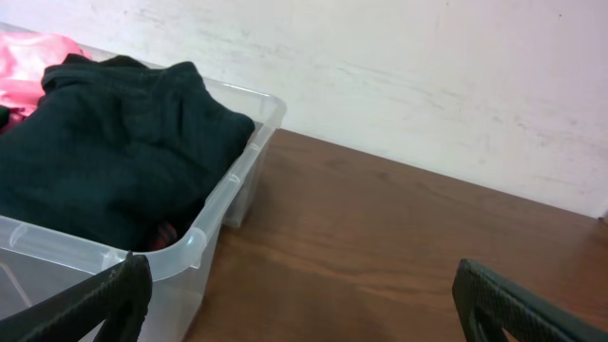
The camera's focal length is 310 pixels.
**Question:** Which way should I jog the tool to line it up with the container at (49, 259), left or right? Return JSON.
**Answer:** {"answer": "left"}

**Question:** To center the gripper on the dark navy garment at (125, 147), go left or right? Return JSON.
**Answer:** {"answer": "left"}

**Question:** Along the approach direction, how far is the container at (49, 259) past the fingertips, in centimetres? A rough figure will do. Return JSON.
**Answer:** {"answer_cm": 4}

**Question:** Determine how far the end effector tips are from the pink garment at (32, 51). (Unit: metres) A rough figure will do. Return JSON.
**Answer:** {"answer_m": 0.38}

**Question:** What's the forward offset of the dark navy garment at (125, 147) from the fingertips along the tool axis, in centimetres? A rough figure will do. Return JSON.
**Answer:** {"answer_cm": 14}

